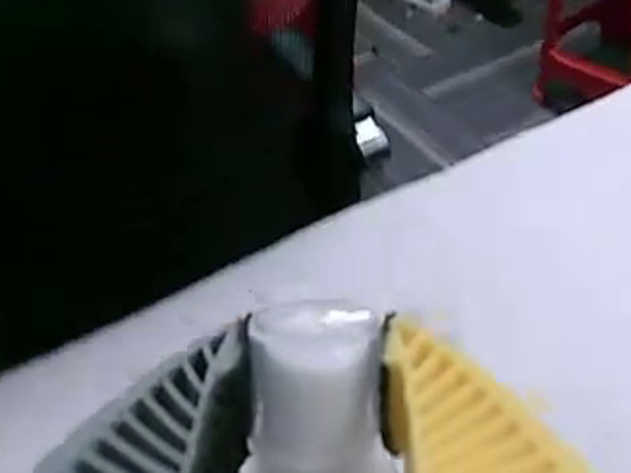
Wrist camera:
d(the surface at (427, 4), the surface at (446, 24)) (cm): 8
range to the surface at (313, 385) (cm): 12
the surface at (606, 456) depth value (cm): 37
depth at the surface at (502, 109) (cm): 160
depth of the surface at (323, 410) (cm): 12
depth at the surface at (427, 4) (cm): 182
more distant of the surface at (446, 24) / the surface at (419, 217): surface at (446, 24)
